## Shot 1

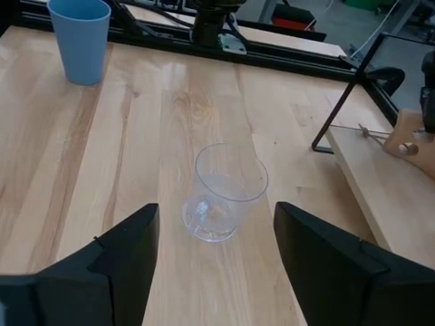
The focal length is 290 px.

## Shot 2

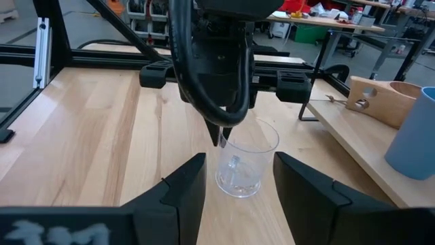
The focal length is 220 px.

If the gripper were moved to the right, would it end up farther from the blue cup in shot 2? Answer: No.
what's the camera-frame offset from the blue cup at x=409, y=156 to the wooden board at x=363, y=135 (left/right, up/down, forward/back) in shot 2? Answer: 0.008 meters to the left, 0.023 meters up, 0.082 meters forward.
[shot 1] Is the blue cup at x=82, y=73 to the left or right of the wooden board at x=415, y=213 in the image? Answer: Left.
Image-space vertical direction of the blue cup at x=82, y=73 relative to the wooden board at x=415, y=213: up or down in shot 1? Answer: Up.
